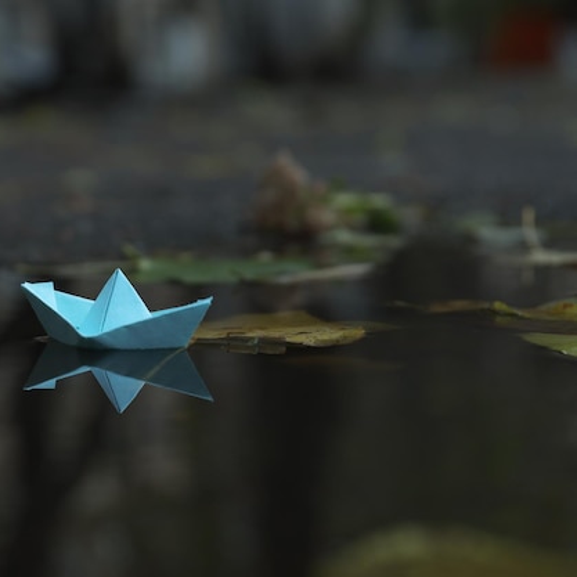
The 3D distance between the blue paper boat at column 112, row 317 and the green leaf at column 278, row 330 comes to 11.6 centimeters.
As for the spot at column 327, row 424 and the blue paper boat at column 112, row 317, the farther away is the blue paper boat at column 112, row 317.
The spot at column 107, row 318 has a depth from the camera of 107.6 centimeters.
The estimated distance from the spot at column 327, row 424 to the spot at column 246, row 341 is 19.1 centimeters.
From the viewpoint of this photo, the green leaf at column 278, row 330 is 114.4 centimeters away.
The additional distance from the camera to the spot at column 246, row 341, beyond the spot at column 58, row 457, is 23.3 centimeters.
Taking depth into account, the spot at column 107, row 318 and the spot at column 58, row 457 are 19.9 centimeters apart.
